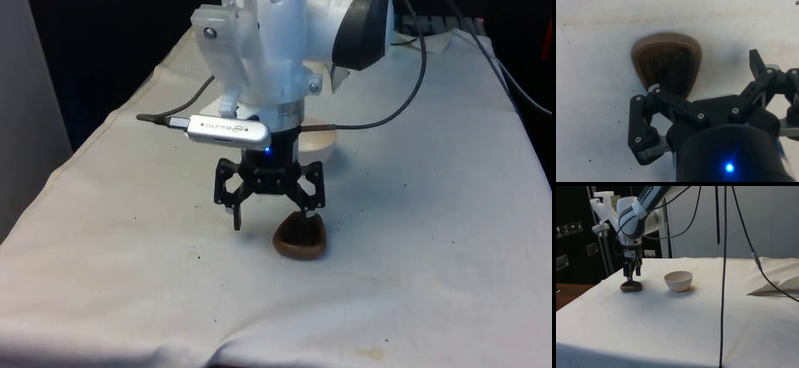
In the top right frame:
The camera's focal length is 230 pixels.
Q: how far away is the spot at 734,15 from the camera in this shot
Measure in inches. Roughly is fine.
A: The spot at 734,15 sits about 10 inches away.
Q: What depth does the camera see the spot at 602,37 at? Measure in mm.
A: 256 millimetres from the camera.
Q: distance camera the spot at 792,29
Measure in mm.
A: Its depth is about 250 millimetres.
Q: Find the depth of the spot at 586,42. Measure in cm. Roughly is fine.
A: The depth is 26 centimetres.
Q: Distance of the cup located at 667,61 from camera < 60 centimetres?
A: yes
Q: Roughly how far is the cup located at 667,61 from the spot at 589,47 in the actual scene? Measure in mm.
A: Around 89 millimetres.
